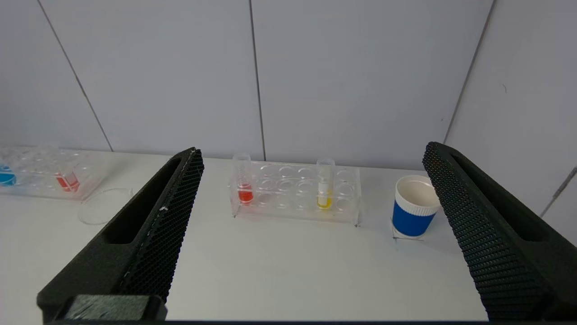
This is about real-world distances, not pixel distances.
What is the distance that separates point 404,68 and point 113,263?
57.3cm

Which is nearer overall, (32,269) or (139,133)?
(32,269)

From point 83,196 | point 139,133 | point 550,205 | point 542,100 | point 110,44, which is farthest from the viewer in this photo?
point 139,133

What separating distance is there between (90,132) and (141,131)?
0.458 feet

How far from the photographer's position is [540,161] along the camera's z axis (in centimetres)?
35.7

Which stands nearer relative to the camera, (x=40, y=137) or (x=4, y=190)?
(x=4, y=190)

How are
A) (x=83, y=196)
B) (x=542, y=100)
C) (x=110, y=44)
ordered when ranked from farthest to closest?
(x=83, y=196)
(x=110, y=44)
(x=542, y=100)

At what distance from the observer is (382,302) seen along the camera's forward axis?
1.398 feet

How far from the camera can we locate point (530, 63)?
1.258 feet

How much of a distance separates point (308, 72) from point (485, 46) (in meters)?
0.305

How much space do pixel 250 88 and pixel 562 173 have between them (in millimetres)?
500

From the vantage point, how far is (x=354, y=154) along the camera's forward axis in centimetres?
67.1

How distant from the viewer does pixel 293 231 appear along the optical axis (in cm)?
52.9

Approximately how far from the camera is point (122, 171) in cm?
67.9

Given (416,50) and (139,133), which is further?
(139,133)

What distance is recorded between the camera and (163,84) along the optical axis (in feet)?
2.019

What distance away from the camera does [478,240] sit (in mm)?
87

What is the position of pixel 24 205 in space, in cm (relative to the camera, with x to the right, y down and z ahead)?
(-54.5, 8.0, 59.6)

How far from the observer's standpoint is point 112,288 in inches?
2.52

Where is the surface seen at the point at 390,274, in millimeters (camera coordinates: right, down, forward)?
(157, 169, 460)

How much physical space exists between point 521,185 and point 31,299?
0.723m

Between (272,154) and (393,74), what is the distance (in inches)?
12.34

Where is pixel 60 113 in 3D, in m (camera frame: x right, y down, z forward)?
(-0.548, -0.125, 0.693)
